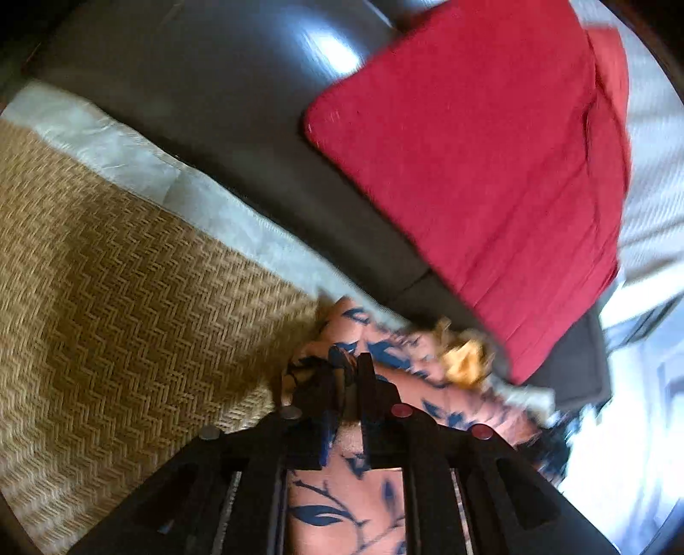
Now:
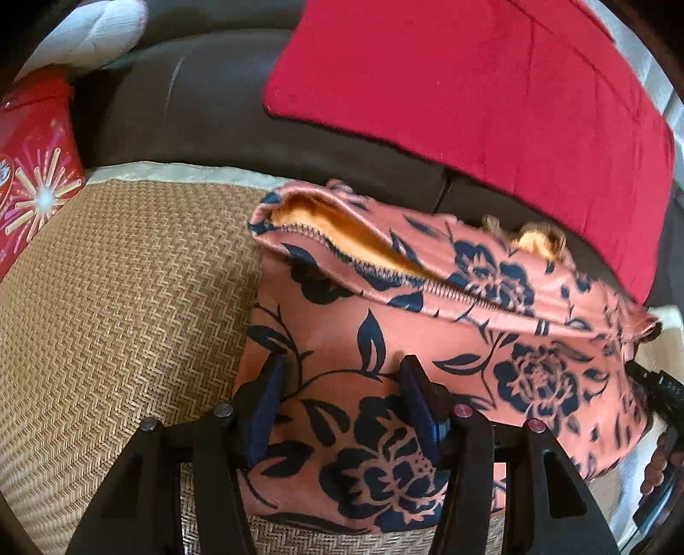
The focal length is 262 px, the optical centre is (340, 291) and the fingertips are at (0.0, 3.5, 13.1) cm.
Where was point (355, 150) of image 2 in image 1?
[374, 229]
